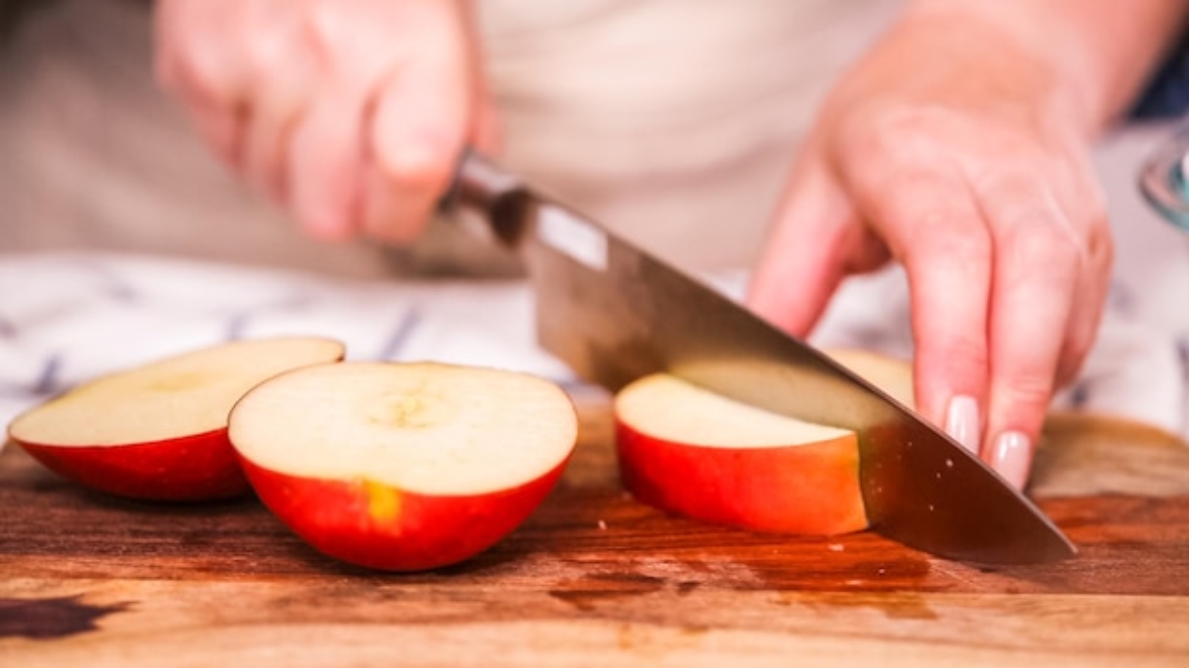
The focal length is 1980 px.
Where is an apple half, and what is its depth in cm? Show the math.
Position in the image: (405, 458)
Endpoints: (242, 458), (572, 450)
Apparent span = sqrt((572 - 242)^2 + (458 - 450)^2) = 330 px
True span: about 7.4 cm
Distance = focal length * true span / apparent span = 1980 * 7.4 / 330 = 44.4 cm
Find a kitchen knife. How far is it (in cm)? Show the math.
Position in the image: (749, 369)
Endpoints: (452, 192), (1062, 556)
Apparent span = sqrt((1062 - 452)^2 + (556 - 192)^2) = 710 px
True span: about 18.1 cm
Distance = focal length * true span / apparent span = 1980 * 18.1 / 710 = 50.5 cm
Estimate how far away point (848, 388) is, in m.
0.469
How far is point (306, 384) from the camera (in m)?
0.465
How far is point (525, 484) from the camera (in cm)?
43.4
